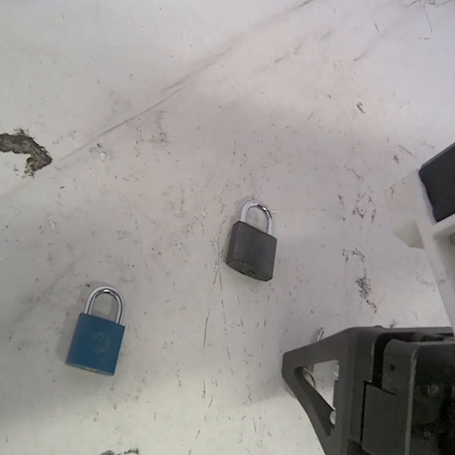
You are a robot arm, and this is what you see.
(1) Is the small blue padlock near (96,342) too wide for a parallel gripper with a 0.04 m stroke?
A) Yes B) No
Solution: B) No
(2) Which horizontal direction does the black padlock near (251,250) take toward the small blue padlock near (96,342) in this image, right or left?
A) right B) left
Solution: B) left
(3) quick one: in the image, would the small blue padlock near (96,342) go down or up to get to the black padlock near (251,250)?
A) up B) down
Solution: A) up
